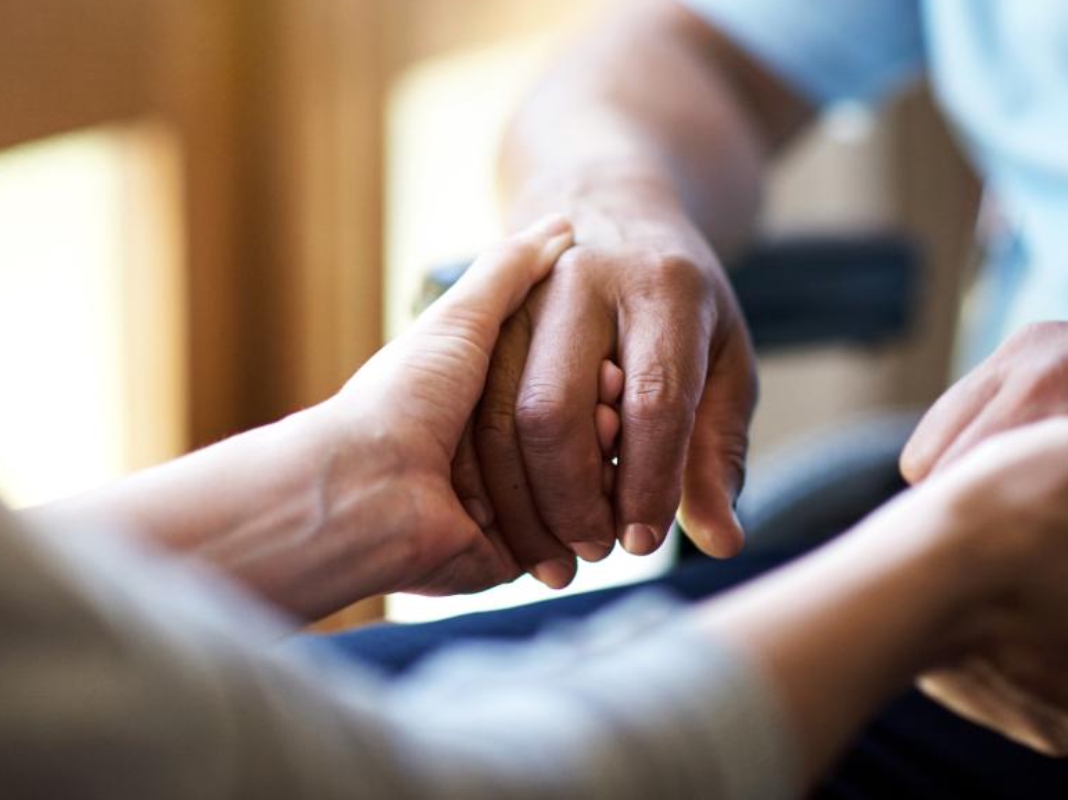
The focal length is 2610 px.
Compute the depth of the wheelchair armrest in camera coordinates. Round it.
1.3 m

